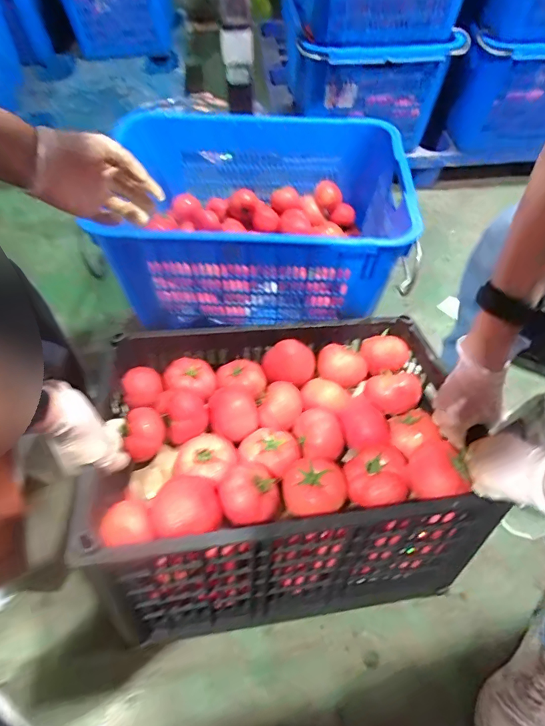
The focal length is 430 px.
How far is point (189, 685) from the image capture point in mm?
750

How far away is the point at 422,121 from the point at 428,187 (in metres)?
0.217

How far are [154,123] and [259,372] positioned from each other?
0.656 m

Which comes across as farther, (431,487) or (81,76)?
(81,76)

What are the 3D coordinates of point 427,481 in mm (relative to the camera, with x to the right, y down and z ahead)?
(191, 146, 527)

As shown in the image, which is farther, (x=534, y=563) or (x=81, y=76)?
(x=81, y=76)

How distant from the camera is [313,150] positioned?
105.6 cm

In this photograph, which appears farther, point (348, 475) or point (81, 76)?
point (81, 76)

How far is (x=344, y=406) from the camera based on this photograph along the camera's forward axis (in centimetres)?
63.1

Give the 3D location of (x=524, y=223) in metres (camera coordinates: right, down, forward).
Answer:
(0.239, -0.132, 0.404)

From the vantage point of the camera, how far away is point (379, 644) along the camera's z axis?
2.583 ft

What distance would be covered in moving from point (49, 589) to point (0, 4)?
5.035ft

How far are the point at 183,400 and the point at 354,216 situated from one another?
27.71 inches

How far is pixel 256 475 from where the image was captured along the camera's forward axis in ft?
1.755

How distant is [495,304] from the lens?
1.578ft

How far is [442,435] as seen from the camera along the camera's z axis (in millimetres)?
602

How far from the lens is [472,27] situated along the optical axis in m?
1.085

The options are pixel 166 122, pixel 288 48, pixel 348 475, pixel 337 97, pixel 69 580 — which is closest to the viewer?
pixel 348 475

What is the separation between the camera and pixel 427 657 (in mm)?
780

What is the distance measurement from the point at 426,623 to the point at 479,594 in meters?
0.123

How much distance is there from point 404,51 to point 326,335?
78.6cm

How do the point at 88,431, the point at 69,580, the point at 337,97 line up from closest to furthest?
the point at 88,431, the point at 69,580, the point at 337,97

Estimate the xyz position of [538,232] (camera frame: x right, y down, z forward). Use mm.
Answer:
(249, -123, 400)
